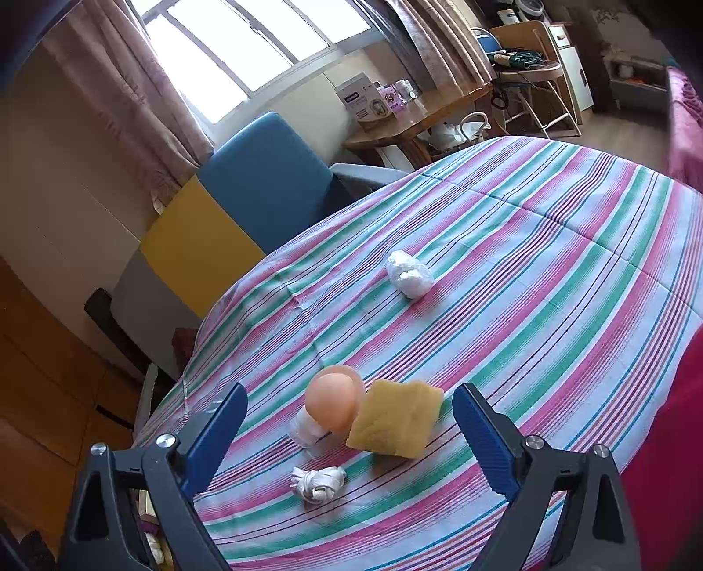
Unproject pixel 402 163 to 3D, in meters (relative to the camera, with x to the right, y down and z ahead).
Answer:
(0.265, -0.718, 1.199)

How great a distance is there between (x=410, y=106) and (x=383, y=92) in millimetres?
132

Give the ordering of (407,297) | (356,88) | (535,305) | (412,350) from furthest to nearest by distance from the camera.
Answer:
(356,88)
(407,297)
(412,350)
(535,305)

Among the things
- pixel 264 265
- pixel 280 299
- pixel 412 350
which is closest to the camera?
pixel 412 350

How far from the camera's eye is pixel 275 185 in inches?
33.79

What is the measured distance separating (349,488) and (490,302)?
0.222 m

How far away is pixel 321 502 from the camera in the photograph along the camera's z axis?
0.682ft

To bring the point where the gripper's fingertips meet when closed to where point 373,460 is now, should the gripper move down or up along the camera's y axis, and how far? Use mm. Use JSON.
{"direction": "down", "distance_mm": 101}

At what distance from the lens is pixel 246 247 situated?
914 mm

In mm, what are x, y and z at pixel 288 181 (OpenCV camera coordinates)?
(-214, -444, 863)

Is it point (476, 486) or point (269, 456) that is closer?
point (476, 486)

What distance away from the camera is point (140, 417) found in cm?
74.3

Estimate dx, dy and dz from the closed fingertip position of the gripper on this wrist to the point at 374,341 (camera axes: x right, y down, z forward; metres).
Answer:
(0.027, 0.003, 0.176)

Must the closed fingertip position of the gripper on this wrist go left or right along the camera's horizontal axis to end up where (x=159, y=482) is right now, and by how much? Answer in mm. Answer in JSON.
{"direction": "left", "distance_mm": 51}

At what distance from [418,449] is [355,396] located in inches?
3.24

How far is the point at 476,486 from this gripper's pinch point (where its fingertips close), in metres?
0.133

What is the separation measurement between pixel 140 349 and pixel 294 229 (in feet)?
3.052

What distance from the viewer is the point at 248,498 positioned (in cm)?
25.2

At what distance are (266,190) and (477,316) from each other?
0.855m

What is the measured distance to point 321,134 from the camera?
3.526 ft

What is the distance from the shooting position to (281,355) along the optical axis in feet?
1.286

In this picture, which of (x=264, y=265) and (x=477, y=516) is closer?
(x=477, y=516)

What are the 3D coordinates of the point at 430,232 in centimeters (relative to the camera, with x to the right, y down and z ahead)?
(11.6, -10.7, 36.3)

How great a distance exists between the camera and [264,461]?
28.0 centimetres

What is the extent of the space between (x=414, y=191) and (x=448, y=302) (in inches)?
10.78

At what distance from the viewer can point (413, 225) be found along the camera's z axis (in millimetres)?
390

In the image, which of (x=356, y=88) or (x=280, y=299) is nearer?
(x=280, y=299)
